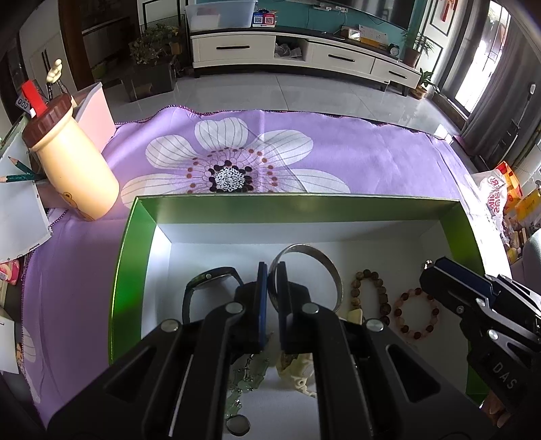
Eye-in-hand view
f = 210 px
Tell me the distance from the camera to pixel (257, 129). Answer in cm. Round it. Spell it out. -> twenty-seven centimetres
Estimate how far from the lens pixel (261, 322) is. Answer in cm. Round it. Spell it out. -> eight centimetres
What distance separates pixel (335, 318) from the camera? Answer in cm. Round it. Spell it out. -> seven centimetres
Depth to pixel (293, 180), please. Answer in cm. Round it. Spell it out. -> twenty-three centimetres
